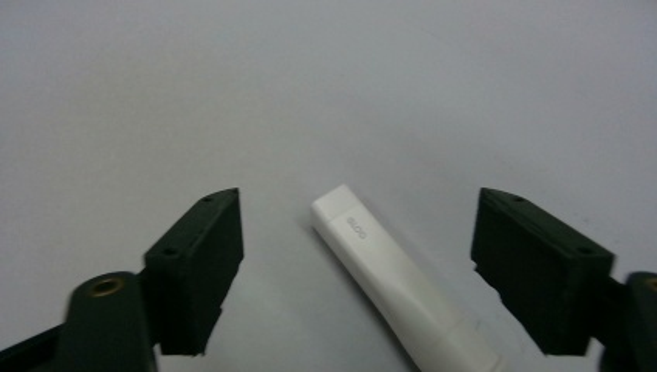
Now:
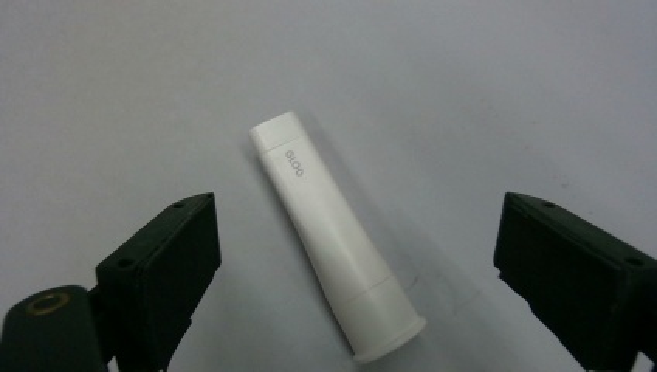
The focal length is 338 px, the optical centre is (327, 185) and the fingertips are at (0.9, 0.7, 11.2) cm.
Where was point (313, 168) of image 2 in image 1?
[374, 231]
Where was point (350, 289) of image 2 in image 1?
[431, 335]
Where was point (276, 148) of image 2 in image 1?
[337, 216]
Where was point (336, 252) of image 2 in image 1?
[410, 304]
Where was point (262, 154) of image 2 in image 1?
[325, 223]
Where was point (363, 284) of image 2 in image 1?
[440, 329]
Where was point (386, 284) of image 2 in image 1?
[461, 327]
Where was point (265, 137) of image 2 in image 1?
[326, 208]
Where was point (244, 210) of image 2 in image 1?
[309, 276]
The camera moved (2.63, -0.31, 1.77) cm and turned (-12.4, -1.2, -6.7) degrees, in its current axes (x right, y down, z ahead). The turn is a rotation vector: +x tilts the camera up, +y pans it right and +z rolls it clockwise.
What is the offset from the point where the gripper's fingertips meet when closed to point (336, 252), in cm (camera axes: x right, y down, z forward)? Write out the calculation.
In image 1: (410, 304)
Lens distortion: small
With the camera's turn undone = (410, 304) rotated by (12.4, 1.2, 6.7) degrees = (403, 236)
Disparity in x = 403 − 336 = 67 px
Pixels from centre = 403 − 327 = 76 px
Depth = (focal length × move right − pixels from centre × move ahead) / disparity = (338 × 2.63 − 76 × 1.77) / 67 = (888.94 − 134.52) / 67 = 754.42 / 67 = 11.3 cm
Right of the camera = (x − centre x) × depth / focal length = (336 − 327) × 11.3 / 338 = 0.3 cm
Down from the camera = (y − centre y) × depth / focal length = (252 − 185) × 11.3 / 338 = 2.2 cm
Offset = (right, down, depth) − fingertips = (0.3, 2.2, 11.3) − (0.9, 0.7, 11.2) = (-0.6, 1.5, 0.1) cm
Would the fingertips close on that exact spot? maybe
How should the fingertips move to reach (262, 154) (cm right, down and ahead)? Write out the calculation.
In image 1: (325, 223)
Lens distortion: small
With the camera's turn undone = (325, 223) rotated by (12.4, 1.2, 6.7) degrees = (332, 150)
Disparity in x = 332 − 262 = 70 px
Pixels from centre = 332 − 327 = 5 px
Depth = (focal length × move right − pixels from centre × move ahead) / disparity = (338 × 2.63 − 5 × 1.77) / 70 = (888.94 − 8.85) / 70 = 880.09 / 70 = 12.6 cm
Right of the camera = (x − centre x) × depth / focal length = (262 − 327) × 12.6 / 338 = -2.4 cm
Down from the camera = (y − centre y) × depth / focal length = (154 − 185) × 12.6 / 338 = -1.2 cm
Offset = (right, down, depth) − fingertips = (-2.4, -1.2, 12.6) − (0.9, 0.7, 11.2) = (-3.3, -1.9, 1.4) cm
Would the fingertips close on that exact spot? no
